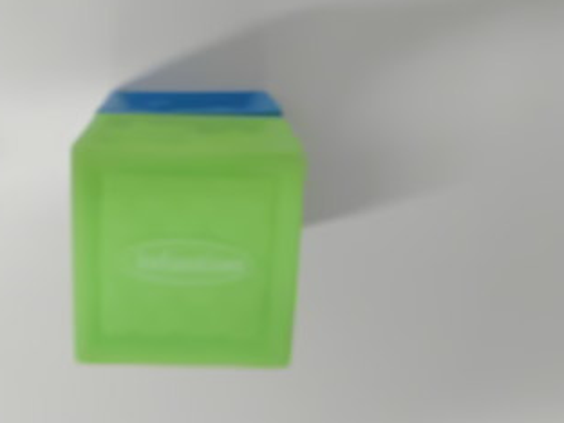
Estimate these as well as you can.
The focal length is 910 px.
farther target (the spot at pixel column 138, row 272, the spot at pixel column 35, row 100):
the spot at pixel column 35, row 100
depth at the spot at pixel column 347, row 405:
0.344 m
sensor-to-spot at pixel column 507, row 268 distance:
0.336 m
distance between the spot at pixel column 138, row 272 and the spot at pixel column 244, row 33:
0.121 m
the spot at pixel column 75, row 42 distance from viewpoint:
0.304 m
